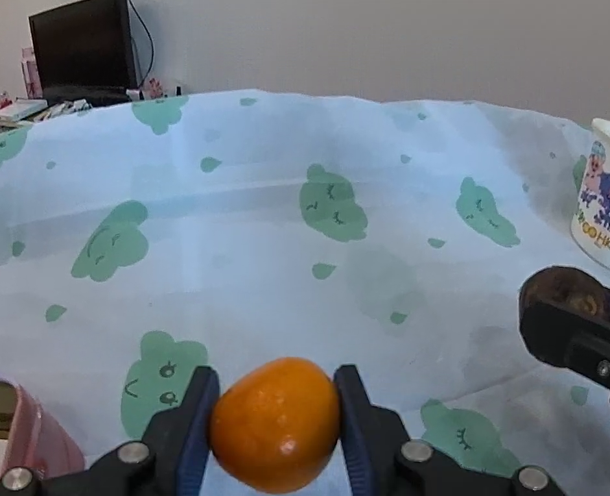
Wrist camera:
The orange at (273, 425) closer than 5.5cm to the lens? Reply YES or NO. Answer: NO
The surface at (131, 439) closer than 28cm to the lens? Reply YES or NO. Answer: YES
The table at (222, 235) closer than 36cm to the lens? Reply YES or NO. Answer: YES
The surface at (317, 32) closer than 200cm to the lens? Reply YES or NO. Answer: YES
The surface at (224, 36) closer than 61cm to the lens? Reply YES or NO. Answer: NO
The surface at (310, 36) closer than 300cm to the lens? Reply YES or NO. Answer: YES
